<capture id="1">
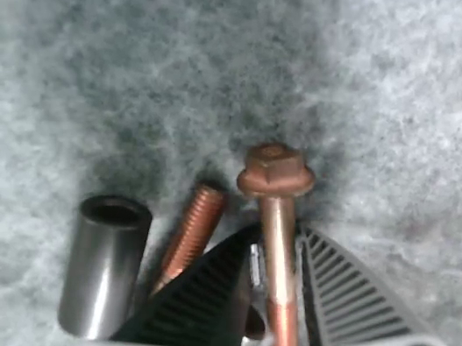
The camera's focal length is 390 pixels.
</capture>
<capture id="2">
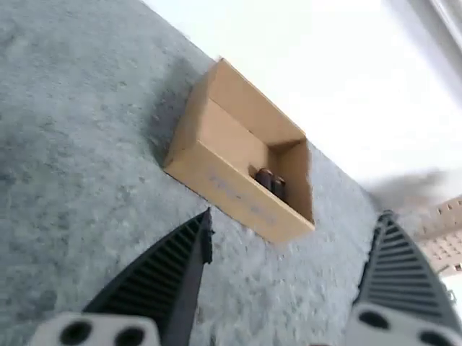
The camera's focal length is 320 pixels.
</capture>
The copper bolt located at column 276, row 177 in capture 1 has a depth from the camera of 9.9 cm.
